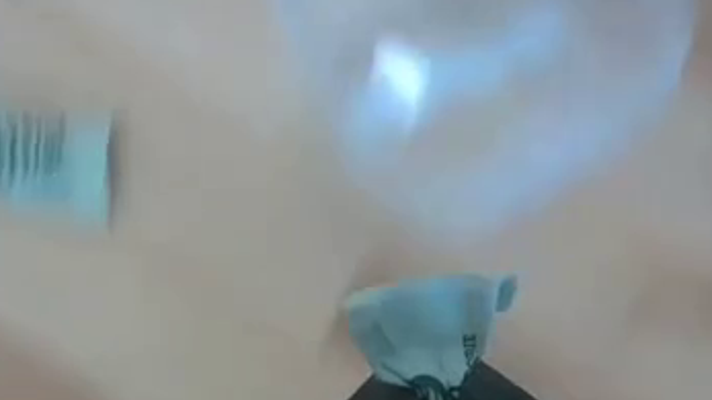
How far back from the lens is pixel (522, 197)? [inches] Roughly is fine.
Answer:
8 in.
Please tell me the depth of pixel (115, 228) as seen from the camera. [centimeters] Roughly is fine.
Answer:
21 cm.
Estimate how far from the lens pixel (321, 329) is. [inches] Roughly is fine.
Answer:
8 in.
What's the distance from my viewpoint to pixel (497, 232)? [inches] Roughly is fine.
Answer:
8 in.
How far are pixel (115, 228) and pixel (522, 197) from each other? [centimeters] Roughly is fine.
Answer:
13 cm.
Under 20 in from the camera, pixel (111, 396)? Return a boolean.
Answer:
True
